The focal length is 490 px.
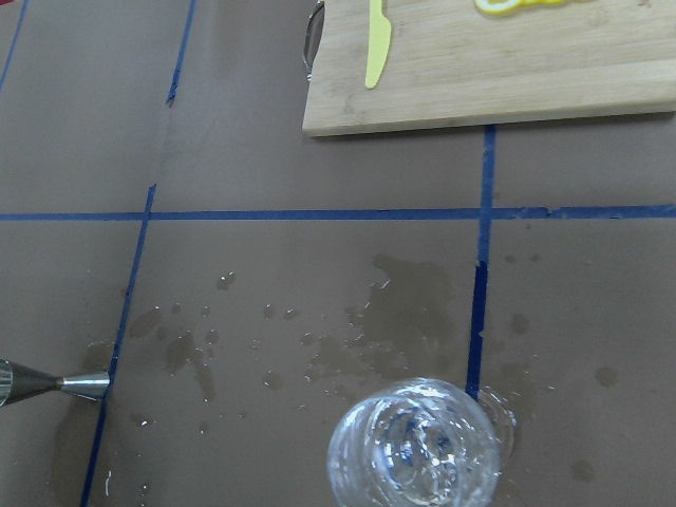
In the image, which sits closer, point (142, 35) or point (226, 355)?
point (226, 355)

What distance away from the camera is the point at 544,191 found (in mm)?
406

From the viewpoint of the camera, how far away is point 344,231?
1.560ft

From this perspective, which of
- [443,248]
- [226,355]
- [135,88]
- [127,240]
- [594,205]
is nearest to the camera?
[594,205]

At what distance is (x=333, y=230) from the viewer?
481mm

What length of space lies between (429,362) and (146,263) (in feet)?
1.162

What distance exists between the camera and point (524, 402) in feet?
1.231

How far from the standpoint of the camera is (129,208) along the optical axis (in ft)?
2.002

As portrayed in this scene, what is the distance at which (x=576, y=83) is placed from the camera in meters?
0.399

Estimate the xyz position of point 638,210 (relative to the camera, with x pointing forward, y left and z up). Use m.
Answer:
(0.374, -0.229, 0.032)

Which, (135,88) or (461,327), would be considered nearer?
(461,327)

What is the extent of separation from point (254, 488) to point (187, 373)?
0.137 meters

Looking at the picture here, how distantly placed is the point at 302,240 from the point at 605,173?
275mm

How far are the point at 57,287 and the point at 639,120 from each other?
66.9 cm

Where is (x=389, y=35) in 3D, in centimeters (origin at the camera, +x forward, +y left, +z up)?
(48.4, -5.0, 21.5)

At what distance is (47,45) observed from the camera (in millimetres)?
782

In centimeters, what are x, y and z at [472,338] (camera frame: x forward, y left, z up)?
(40.2, -11.0, -7.1)

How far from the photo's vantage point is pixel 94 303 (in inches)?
23.49

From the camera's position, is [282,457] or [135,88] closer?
[282,457]

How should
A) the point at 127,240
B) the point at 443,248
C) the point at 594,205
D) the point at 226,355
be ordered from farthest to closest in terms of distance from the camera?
the point at 127,240 > the point at 226,355 > the point at 443,248 > the point at 594,205

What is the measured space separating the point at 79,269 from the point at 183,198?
0.176 m

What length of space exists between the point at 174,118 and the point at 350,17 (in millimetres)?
253

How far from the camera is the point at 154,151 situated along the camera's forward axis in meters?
0.615
